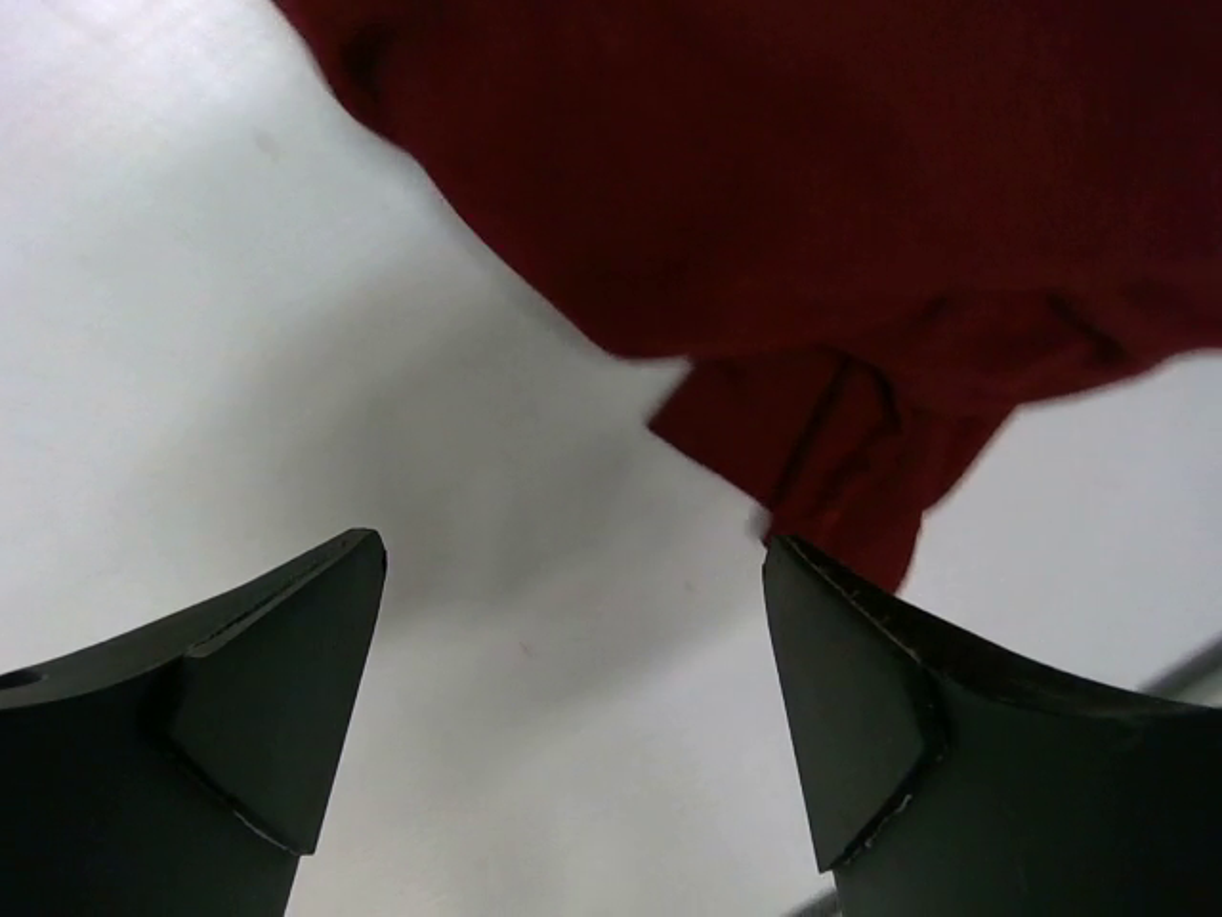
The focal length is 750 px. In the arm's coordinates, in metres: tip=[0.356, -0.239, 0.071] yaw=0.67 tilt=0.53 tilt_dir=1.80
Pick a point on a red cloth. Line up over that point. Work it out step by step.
Red cloth: pixel (905, 220)
Where the gripper would land: (526, 444)
Offset right in the picture ≈ 0.096 m
Offset up in the picture ≈ 0.057 m
Picture right, in the arm's axes = (cos(yaw), sin(yaw)) = (cos(0.67), sin(0.67)) = (0.784, 0.621)
Picture up, in the arm's axes = (-sin(yaw), cos(yaw)) = (-0.621, 0.784)
Move = offset right × picture right + offset up × picture up = 0.096 × (0.784, 0.621) + 0.057 × (-0.621, 0.784) = (0.040, 0.104) m
Target = tip + move = (0.356, -0.239) + (0.040, 0.104) = (0.396, -0.135) m
Length of the move = √(0.040² + 0.104²) = 0.111 m
Lined up to begin with (within 0.02 m)? 0.111 ≥ 0.02, so no
